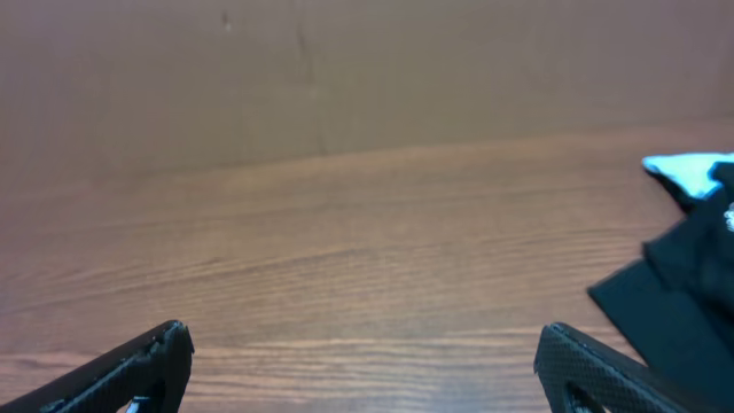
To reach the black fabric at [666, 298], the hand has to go right.
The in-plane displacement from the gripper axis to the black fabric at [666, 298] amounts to 25cm right and 13cm down.
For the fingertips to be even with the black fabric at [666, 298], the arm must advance 18cm.
